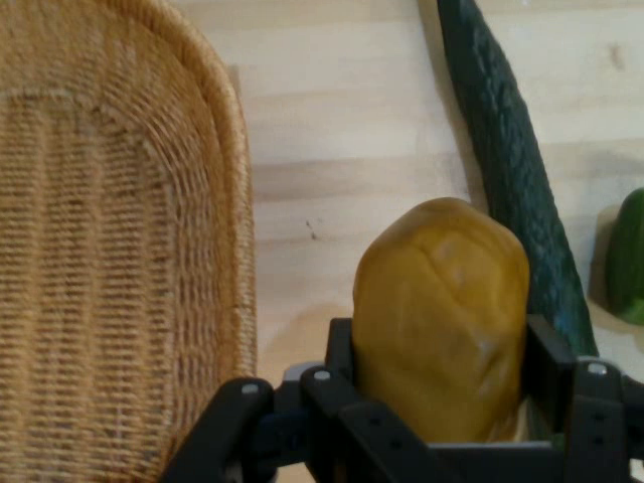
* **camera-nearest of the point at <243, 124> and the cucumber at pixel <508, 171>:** point at <243, 124>
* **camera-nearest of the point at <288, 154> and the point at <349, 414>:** point at <349, 414>
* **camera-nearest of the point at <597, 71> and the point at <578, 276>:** point at <578, 276>
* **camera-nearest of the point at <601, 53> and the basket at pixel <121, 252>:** basket at pixel <121, 252>
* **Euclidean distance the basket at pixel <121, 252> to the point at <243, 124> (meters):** 0.104
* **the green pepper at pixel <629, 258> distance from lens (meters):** 0.333
